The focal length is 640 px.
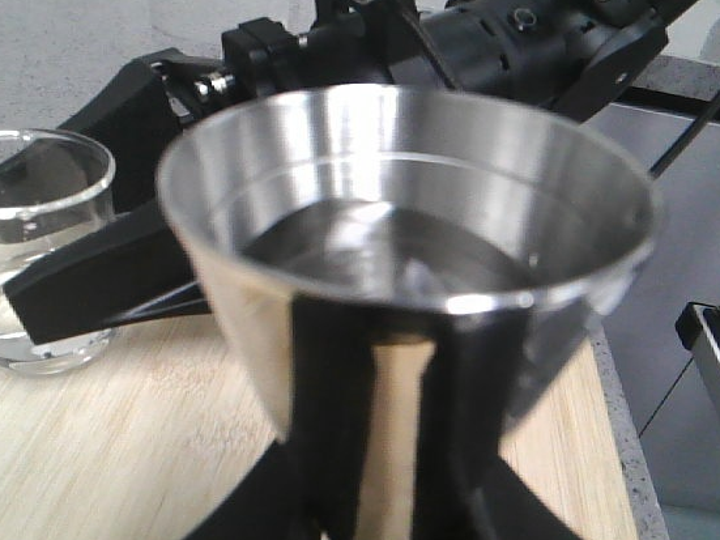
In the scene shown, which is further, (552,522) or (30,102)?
(30,102)

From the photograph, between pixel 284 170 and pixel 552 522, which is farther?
pixel 284 170

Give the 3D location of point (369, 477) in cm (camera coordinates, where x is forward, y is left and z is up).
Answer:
(6.8, -0.1, -2.2)

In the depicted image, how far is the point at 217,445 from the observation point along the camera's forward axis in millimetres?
200

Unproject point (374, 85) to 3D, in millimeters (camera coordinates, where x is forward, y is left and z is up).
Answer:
(105, -2, 30)

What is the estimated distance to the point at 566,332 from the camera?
0.063 metres

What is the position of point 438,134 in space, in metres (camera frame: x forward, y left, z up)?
(0.107, -0.013, 0.023)

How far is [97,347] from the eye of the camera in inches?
8.56

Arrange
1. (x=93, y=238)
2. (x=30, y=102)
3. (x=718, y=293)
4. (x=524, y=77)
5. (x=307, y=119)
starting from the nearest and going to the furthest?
(x=307, y=119) < (x=93, y=238) < (x=524, y=77) < (x=30, y=102) < (x=718, y=293)

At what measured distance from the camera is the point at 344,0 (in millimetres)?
207

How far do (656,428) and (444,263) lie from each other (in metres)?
0.952

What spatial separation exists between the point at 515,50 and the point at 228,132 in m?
0.179

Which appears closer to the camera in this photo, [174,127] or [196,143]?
[196,143]

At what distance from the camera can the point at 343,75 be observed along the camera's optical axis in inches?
8.48

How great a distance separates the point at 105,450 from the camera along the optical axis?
193 millimetres

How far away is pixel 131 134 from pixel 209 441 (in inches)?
4.16

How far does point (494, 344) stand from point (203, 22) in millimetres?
524

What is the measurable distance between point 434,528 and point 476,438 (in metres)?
0.014

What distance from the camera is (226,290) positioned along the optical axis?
61 millimetres

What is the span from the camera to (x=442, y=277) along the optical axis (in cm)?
11.1

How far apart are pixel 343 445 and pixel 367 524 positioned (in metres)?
0.013

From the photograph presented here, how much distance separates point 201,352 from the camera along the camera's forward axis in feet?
0.747

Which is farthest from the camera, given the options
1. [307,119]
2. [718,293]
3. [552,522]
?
[718,293]
